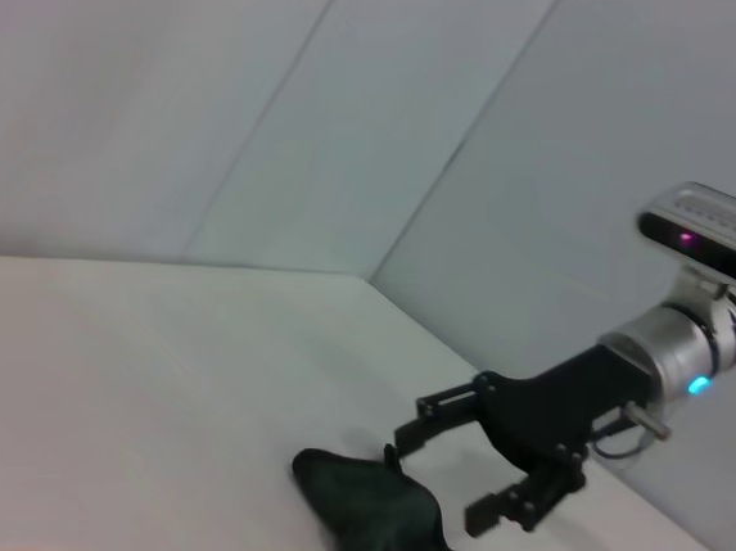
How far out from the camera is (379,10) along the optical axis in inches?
26.33

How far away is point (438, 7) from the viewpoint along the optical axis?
0.733 m

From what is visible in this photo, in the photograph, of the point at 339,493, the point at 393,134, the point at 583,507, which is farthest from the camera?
the point at 393,134

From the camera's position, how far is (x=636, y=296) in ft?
2.917

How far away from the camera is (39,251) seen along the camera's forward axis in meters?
0.567

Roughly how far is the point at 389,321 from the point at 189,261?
28.5 cm

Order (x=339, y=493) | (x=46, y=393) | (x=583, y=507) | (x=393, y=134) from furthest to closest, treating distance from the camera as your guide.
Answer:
(x=393, y=134) > (x=583, y=507) > (x=339, y=493) > (x=46, y=393)

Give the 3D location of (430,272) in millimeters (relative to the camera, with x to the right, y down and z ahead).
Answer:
(81, -3, 1010)

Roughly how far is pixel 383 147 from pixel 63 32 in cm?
41.6

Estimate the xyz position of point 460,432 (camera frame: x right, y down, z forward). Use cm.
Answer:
(8.7, 14.7, 73.3)

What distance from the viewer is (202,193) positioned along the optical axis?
0.660m

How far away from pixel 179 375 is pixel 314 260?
15.12 inches

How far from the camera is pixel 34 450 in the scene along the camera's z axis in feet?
1.258

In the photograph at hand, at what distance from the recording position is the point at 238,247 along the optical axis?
75.5cm

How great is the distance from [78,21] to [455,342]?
25.23 inches

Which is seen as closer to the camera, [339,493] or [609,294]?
[339,493]

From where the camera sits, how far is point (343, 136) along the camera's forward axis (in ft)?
2.493

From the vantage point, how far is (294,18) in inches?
23.56

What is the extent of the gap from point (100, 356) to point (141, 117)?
17.4 centimetres

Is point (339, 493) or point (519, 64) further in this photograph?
point (519, 64)

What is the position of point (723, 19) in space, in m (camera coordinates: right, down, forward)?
(0.375, -0.270, 0.843)

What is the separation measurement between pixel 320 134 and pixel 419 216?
1.029 feet

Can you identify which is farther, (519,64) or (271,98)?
(519,64)
